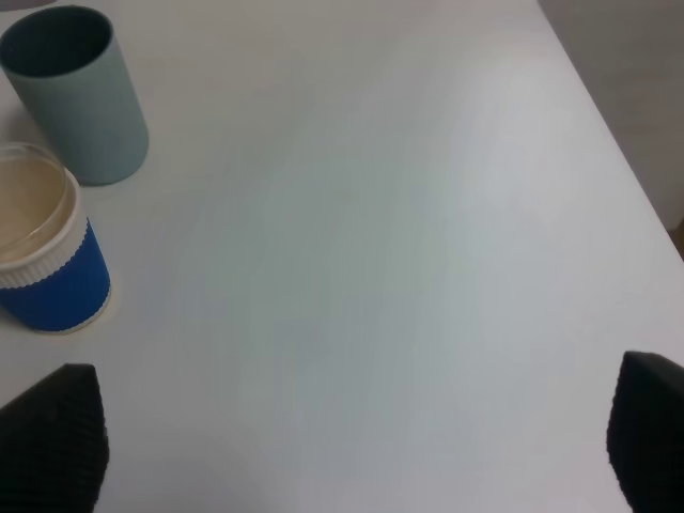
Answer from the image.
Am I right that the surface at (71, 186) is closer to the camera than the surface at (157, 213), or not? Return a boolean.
true
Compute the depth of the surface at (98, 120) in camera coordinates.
It's 40.9 centimetres away.
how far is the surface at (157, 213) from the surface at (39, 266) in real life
About 12.6 centimetres apart.
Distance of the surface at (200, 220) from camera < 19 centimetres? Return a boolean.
false
